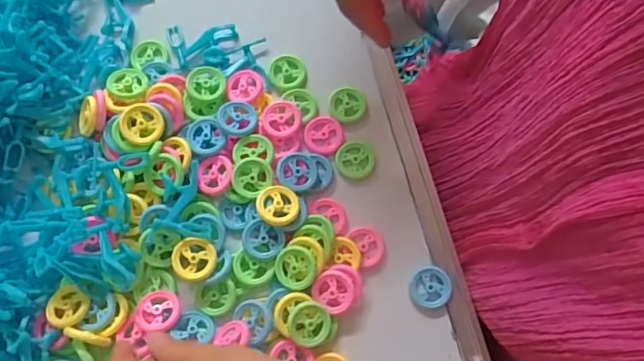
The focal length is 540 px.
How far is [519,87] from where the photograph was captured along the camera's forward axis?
0.366 m

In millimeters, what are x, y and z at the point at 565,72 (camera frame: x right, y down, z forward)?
(143, -64, 314)

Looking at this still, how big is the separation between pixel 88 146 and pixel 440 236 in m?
0.267

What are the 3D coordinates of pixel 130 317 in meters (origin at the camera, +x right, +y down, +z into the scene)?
(-0.129, 0.092, 0.359)

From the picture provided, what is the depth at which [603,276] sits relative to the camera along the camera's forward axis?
0.291 meters

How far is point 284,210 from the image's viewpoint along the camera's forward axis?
372 millimetres

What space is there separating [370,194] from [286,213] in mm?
66

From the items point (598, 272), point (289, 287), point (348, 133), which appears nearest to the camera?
point (598, 272)

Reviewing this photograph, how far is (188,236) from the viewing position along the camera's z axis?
0.366m

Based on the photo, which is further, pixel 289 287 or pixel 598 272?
pixel 289 287

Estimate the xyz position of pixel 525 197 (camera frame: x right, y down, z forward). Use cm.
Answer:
(13.1, 1.1, 34.4)

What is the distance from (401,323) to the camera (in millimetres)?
371

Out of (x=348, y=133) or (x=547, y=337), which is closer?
(x=547, y=337)

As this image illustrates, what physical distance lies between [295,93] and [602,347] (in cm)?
26.3

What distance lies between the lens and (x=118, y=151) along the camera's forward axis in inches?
14.98

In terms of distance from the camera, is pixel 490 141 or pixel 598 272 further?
pixel 490 141

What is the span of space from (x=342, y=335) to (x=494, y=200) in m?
0.140

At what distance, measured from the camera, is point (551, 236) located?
0.316m

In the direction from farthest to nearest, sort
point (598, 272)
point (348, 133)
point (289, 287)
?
point (348, 133) → point (289, 287) → point (598, 272)

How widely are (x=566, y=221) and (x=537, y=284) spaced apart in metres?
0.050

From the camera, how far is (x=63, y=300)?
1.189 feet

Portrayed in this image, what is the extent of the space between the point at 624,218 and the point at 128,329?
310 mm

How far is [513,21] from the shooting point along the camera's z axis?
37.7 centimetres
